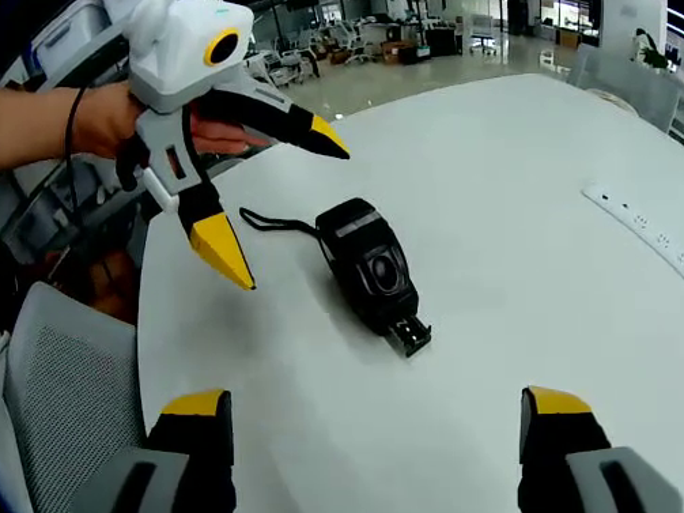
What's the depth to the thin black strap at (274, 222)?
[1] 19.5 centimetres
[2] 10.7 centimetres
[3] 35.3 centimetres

[3]

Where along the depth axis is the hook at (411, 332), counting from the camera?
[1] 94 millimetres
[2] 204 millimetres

[2]

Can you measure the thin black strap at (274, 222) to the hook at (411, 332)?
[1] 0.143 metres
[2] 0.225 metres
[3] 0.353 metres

[2]

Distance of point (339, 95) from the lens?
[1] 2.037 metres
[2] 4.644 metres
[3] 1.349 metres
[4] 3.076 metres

[4]

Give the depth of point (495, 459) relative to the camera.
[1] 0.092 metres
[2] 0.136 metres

[2]

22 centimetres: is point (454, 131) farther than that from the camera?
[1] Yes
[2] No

[1]

